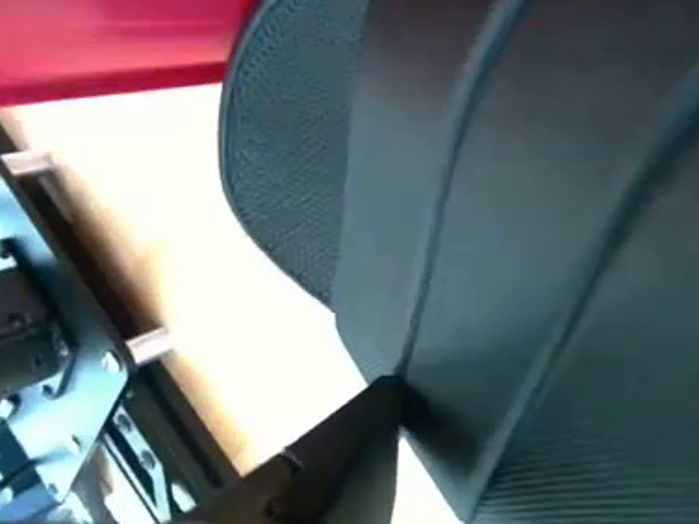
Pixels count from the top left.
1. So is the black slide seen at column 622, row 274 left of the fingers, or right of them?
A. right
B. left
A.
